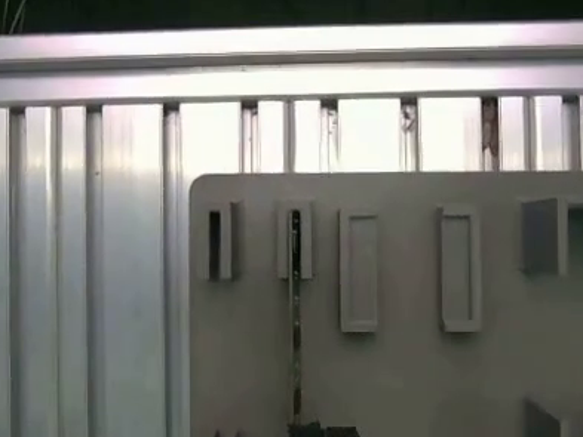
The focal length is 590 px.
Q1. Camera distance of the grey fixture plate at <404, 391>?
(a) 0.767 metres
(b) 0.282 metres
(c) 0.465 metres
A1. (b)

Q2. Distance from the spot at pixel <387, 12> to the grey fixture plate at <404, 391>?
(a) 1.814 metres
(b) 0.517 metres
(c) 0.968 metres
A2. (c)

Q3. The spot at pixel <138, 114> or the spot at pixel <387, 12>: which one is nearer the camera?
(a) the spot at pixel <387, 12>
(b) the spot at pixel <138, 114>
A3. (b)

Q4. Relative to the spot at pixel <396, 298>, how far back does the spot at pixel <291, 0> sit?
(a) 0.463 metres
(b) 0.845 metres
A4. (b)

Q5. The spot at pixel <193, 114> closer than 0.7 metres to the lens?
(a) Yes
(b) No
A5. (a)

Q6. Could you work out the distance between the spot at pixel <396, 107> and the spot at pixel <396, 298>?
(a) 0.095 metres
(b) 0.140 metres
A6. (a)

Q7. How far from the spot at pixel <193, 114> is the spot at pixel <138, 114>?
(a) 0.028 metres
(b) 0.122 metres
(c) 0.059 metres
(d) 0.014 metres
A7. (a)

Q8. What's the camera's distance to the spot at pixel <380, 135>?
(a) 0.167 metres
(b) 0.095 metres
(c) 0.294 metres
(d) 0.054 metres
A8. (c)

